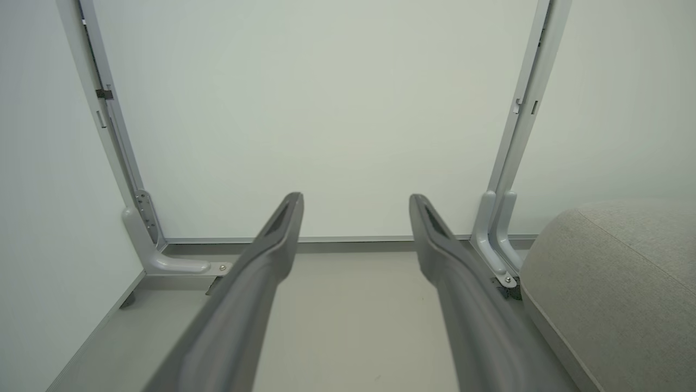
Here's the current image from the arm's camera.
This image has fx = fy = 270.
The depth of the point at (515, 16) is 585 mm.
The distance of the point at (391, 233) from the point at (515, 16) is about 631 mm.
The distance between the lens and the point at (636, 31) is 610 mm.
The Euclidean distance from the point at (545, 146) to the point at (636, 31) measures 339 mm.
